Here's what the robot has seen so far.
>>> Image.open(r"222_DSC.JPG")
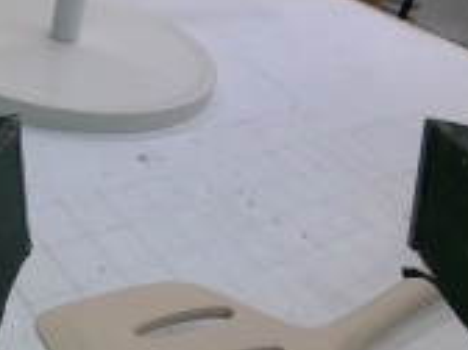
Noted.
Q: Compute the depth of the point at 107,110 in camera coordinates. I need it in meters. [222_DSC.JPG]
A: about 0.321 meters
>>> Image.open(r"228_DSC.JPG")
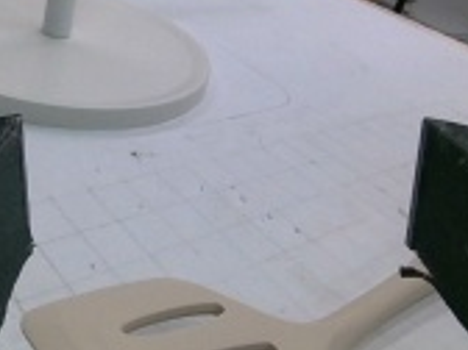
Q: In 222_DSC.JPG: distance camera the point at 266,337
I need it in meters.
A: about 0.225 meters
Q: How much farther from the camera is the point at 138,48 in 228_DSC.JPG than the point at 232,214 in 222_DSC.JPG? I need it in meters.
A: 0.109 meters
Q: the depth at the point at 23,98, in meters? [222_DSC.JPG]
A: about 0.303 meters
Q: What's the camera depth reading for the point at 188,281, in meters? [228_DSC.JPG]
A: about 0.243 meters
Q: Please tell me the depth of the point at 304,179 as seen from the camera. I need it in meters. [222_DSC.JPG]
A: about 0.343 meters
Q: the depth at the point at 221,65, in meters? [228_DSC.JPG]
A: about 0.446 meters
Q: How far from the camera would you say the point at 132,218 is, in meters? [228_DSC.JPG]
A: about 0.265 meters
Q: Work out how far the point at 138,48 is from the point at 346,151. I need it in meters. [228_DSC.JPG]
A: about 0.152 meters
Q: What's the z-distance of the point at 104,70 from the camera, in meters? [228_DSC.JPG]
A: about 0.356 meters
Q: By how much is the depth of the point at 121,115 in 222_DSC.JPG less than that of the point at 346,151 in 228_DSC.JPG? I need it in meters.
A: 0.060 meters
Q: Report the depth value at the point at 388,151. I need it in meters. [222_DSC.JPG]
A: about 0.405 meters
